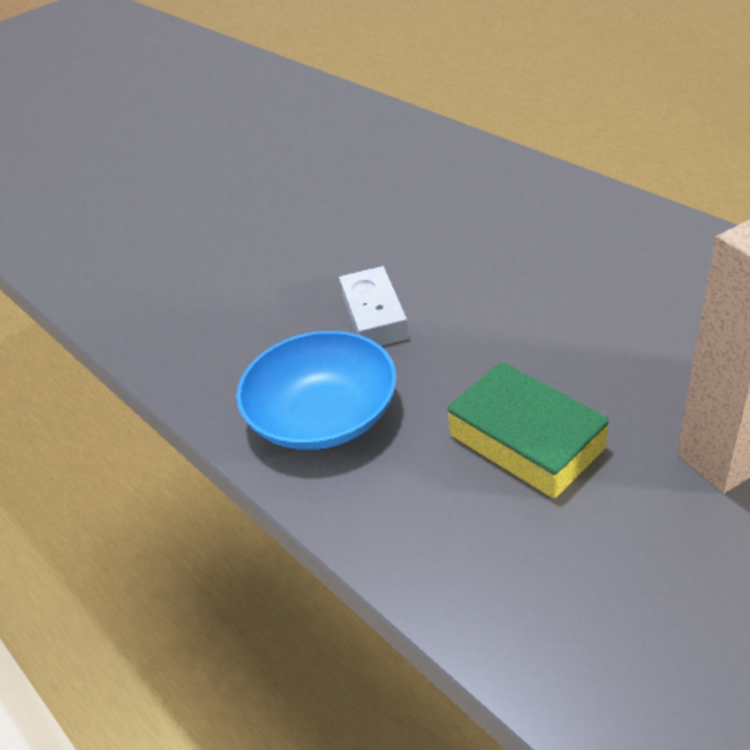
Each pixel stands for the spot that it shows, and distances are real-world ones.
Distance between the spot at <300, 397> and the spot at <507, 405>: 173 millimetres
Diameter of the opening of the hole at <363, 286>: 21 millimetres
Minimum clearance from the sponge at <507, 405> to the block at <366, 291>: 102 millimetres
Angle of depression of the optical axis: 42 degrees
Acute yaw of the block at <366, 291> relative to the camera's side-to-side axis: 76 degrees
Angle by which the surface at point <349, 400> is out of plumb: 90 degrees
